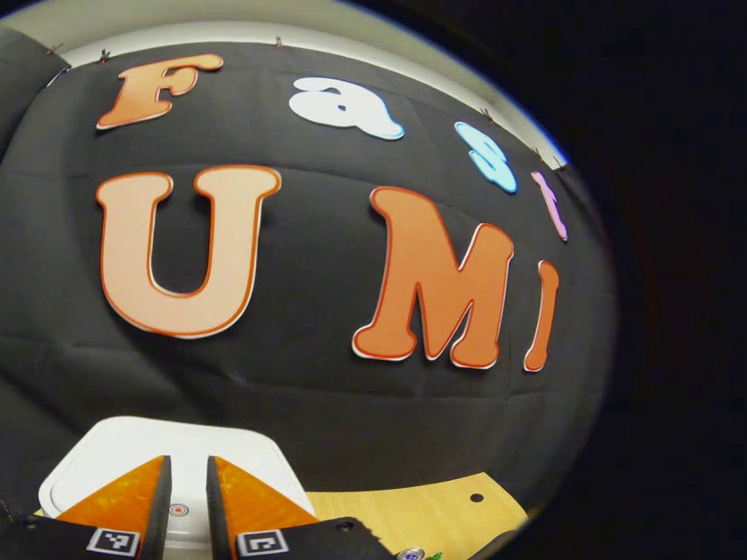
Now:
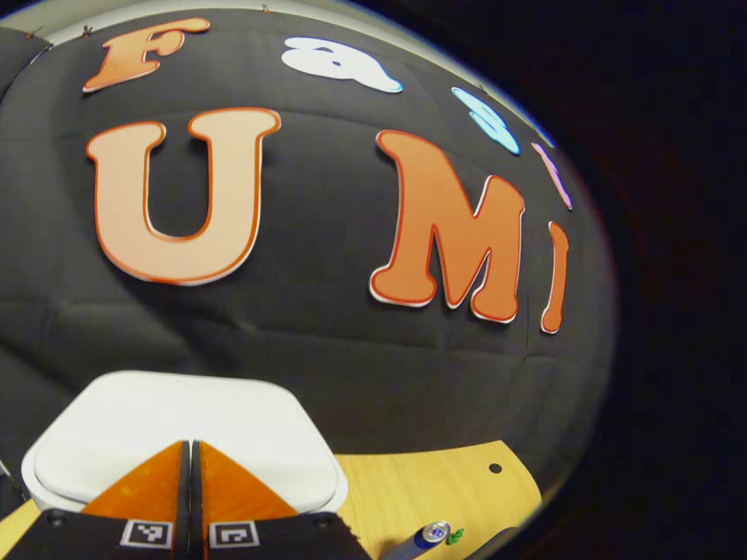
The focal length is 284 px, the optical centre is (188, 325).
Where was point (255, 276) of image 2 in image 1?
[247, 332]
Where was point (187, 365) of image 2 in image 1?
[179, 412]
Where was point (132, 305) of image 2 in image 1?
[131, 352]
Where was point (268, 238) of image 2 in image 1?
[261, 297]
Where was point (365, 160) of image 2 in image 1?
[358, 219]
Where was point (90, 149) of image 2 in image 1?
[99, 195]
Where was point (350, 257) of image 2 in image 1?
[337, 314]
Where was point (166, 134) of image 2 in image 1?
[173, 188]
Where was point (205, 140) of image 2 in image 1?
[209, 198]
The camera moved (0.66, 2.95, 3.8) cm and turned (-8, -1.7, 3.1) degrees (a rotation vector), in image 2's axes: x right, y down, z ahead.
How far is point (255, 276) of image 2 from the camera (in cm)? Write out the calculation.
In image 1: (247, 332)
Lens distortion: too large to triangulate
Depth ≈ 43.5 cm
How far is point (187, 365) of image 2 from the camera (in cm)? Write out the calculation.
In image 1: (179, 412)
Lens distortion: too large to triangulate
Depth ≈ 53.8 cm
